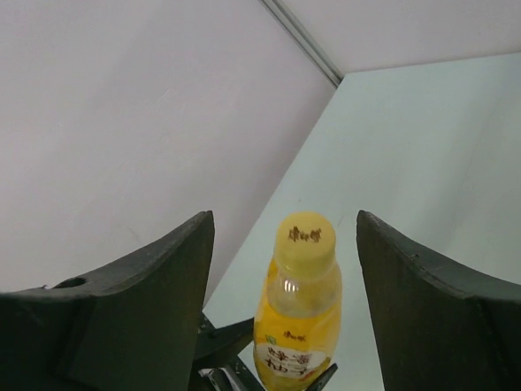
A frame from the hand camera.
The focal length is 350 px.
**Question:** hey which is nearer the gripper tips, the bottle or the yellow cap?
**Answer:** the yellow cap

